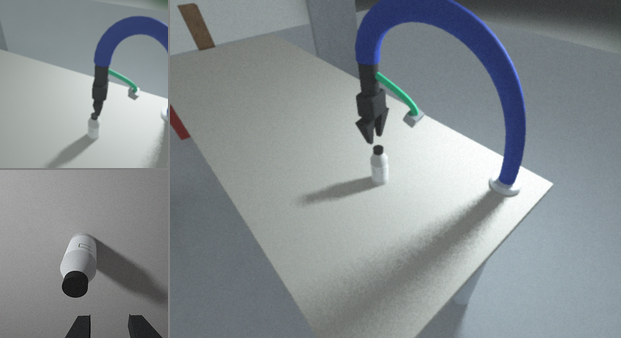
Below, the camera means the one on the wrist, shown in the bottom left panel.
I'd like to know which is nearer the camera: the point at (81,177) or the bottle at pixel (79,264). the bottle at pixel (79,264)
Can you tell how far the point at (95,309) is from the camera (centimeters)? 36.1cm
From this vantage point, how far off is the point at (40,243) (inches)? 11.6in
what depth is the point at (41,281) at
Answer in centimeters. 33.4cm
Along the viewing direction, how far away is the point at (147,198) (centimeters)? 24.4cm
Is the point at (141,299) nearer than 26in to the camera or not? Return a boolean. true
